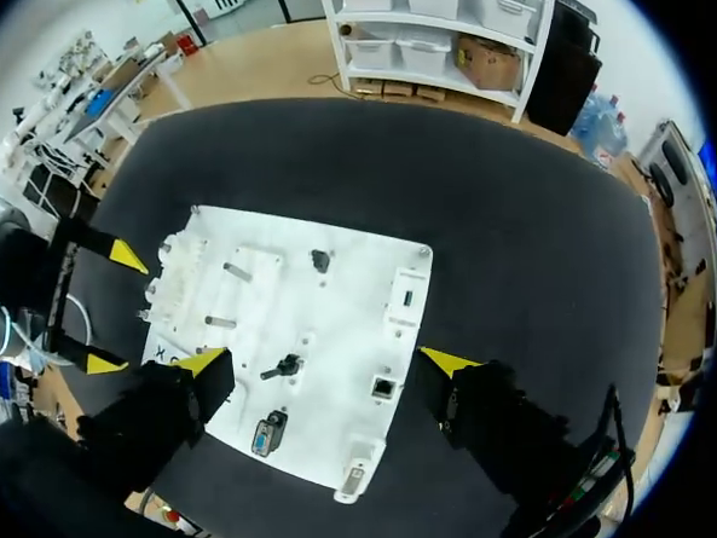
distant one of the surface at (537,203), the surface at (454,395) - the surface at (537,203)
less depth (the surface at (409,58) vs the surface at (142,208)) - the surface at (142,208)
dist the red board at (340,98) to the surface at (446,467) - not in the image
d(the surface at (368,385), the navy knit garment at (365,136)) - not found
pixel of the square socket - (383,388)
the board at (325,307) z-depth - 8.9 in
